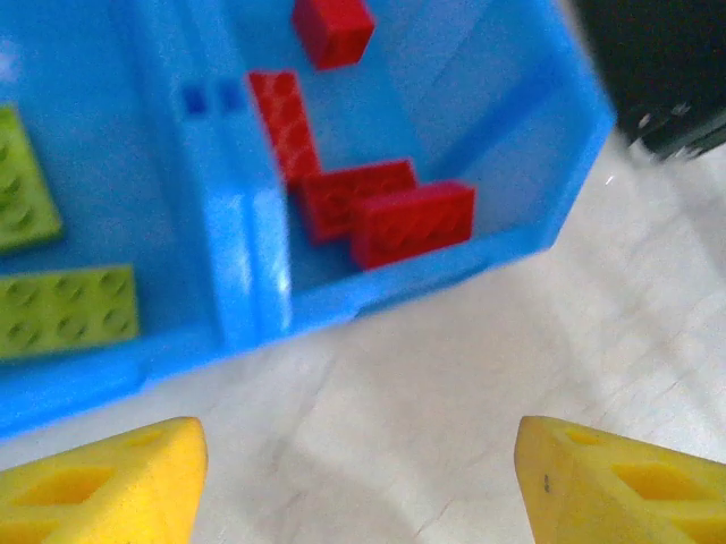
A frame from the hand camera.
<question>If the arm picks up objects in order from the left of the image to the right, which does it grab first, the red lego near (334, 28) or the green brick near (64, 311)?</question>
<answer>the green brick</answer>
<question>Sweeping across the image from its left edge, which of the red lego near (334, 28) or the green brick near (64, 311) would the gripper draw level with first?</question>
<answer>the green brick</answer>
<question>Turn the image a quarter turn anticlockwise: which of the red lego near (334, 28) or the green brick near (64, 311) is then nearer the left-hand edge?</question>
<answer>the red lego</answer>
